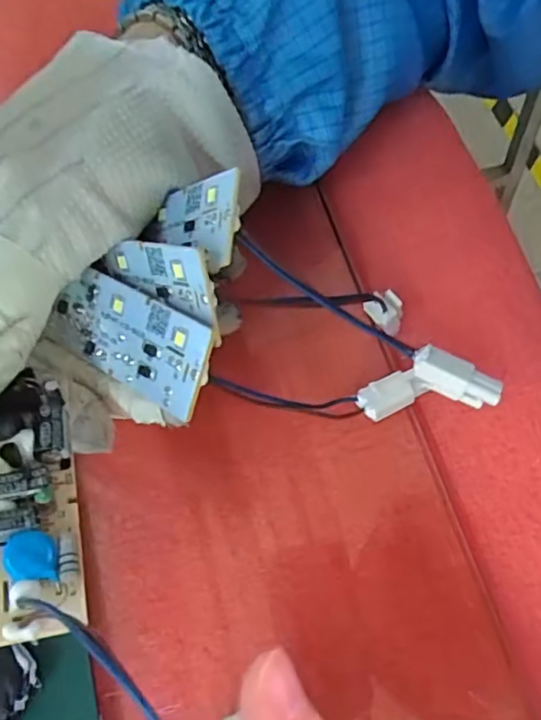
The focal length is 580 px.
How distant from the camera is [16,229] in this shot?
14.7 cm

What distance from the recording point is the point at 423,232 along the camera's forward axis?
240 mm

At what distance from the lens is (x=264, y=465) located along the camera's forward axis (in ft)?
0.63

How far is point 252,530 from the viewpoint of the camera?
0.595ft

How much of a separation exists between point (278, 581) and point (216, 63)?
6.26 inches

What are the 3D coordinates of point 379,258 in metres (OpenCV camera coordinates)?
(0.044, -0.037, 0.232)

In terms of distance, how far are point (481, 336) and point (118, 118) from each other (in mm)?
136

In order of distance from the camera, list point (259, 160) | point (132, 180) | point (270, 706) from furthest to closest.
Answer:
point (259, 160), point (132, 180), point (270, 706)

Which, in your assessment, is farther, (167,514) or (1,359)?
(167,514)

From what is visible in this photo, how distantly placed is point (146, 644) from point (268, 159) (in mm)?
165

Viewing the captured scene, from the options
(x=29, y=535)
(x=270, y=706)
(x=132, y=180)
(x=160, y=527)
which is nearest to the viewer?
(x=270, y=706)

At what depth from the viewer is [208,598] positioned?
17.3 centimetres

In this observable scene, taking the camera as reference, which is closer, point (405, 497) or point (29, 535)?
point (29, 535)

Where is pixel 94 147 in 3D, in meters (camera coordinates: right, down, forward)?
(-0.043, -0.051, 0.158)

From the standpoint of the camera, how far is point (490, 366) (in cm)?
20.4

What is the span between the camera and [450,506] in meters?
0.18

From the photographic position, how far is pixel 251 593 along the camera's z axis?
0.17 metres

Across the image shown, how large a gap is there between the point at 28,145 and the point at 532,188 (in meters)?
1.25

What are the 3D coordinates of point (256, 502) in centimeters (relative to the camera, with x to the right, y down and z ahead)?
(-0.4, 4.8, 18.6)

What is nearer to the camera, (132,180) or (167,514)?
(132,180)

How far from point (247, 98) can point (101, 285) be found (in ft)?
0.27

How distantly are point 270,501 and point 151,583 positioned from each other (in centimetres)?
4.5

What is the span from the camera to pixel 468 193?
24.9 centimetres
